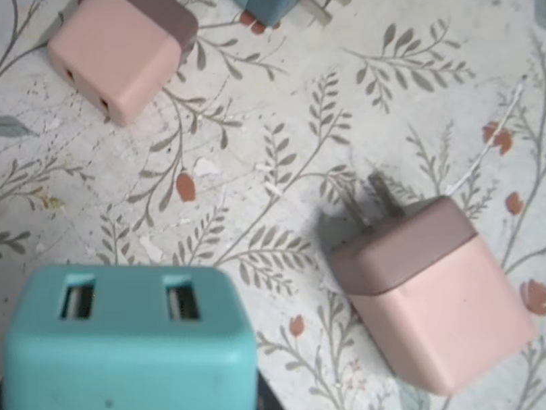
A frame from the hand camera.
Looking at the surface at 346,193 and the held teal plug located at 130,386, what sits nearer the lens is the held teal plug located at 130,386.
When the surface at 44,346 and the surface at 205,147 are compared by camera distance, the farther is the surface at 205,147.
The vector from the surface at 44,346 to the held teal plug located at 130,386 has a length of 0.6 inches.
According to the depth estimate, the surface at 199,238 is 7.0 inches from the camera.
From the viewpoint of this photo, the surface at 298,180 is 7.6 inches away.
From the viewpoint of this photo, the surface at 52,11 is 6.7 inches away.
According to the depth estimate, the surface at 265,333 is 7.1 inches from the camera.
